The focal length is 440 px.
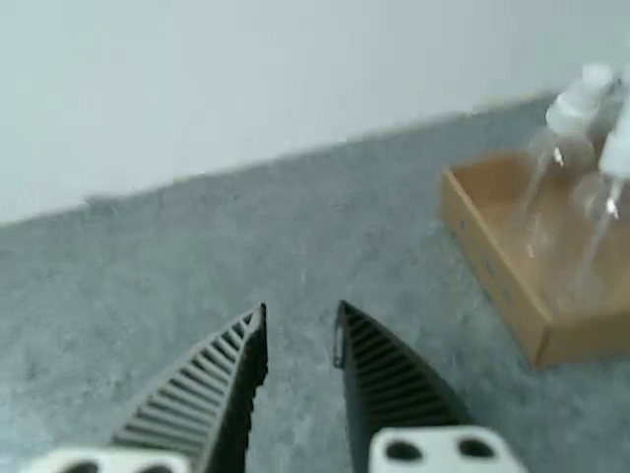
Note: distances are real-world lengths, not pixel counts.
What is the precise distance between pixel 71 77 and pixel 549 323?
38.9 centimetres

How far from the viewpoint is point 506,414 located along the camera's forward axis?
0.240 meters

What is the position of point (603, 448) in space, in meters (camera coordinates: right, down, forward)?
(0.145, 0.105, 0.221)

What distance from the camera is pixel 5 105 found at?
377 millimetres

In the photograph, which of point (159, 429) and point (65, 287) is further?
point (65, 287)

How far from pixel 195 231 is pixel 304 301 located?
0.123 metres

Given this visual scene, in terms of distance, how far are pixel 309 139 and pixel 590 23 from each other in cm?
26.4

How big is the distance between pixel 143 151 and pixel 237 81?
118mm

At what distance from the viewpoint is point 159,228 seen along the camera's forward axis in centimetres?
38.3

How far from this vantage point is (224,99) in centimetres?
39.7

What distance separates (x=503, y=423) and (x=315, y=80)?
0.990ft

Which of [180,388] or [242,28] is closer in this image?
[180,388]

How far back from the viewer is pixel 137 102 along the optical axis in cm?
39.0

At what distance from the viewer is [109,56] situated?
35.9cm

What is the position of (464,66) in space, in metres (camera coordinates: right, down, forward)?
(0.135, -0.155, 0.400)

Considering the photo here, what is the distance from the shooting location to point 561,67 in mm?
411

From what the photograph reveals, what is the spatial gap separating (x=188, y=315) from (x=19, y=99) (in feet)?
0.789

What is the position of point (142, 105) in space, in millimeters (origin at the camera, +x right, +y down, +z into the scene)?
(-151, -118, 393)

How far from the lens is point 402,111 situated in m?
0.427

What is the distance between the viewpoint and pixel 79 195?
45.7cm

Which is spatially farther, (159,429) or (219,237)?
(219,237)
